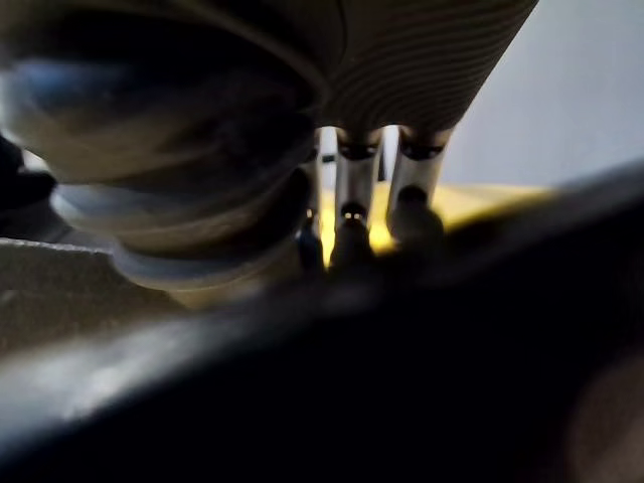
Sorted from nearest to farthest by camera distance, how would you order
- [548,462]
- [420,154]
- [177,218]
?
1. [177,218]
2. [548,462]
3. [420,154]

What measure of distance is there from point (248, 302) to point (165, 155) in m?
0.041

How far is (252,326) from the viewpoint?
0.075 metres

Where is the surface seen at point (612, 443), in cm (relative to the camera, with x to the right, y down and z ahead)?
(8.2, 5.3, 8.4)

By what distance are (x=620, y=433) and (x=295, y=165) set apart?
0.115 meters

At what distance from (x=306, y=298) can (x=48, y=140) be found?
5.7cm

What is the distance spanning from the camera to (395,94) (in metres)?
0.078

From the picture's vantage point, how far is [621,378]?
8.2cm

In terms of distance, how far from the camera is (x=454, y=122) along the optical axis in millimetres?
96

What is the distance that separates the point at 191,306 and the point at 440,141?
93 mm

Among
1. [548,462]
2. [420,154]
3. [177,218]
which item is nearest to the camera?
[177,218]

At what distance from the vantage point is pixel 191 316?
0.075 metres

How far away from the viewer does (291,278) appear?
78mm

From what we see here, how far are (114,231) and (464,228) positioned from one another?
106 mm

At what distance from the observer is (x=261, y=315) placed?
0.245 ft

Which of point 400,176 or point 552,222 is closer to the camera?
point 552,222

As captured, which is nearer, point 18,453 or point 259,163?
point 259,163

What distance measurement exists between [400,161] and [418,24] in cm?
6.6

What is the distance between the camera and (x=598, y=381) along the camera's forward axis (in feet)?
0.274

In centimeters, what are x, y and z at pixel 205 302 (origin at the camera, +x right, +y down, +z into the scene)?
(-2.7, 1.2, 7.4)

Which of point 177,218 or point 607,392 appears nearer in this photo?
point 177,218

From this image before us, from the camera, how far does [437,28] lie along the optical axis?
57mm

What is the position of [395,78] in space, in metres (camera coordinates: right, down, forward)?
(0.019, -0.042, 0.072)
